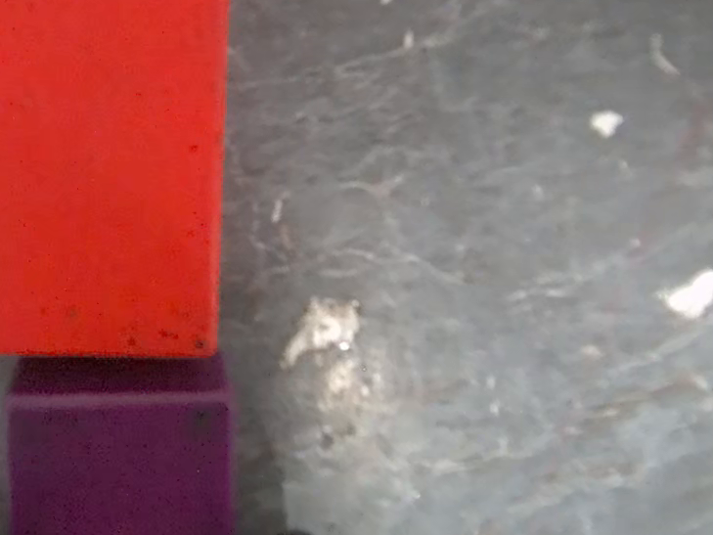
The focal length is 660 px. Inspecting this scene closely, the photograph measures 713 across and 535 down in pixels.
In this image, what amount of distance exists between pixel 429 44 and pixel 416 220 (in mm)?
22

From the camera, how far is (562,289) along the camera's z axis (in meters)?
0.106

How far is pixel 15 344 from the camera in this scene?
0.070 metres

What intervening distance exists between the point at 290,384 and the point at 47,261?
0.042m

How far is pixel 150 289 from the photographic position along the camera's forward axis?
0.072 meters

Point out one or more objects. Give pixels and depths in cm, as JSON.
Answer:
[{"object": "purple block", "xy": [121, 469], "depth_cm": 7.5}, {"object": "red block", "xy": [90, 54], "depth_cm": 6.3}]

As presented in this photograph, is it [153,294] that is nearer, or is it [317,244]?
[153,294]

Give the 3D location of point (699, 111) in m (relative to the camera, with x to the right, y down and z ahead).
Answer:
(0.043, -0.020, 0.103)

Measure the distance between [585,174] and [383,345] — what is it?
0.034m

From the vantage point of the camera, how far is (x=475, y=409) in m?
0.108

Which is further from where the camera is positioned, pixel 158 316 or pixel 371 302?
pixel 371 302

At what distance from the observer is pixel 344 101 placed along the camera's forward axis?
0.289 feet

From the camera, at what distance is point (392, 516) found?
0.360 ft

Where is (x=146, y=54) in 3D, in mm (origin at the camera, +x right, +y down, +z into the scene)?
(-21, -21, 64)

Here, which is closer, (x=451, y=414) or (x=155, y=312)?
(x=155, y=312)

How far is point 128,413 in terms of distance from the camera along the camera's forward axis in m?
0.073

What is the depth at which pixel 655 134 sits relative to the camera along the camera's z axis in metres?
0.102

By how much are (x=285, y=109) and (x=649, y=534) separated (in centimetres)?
8.3
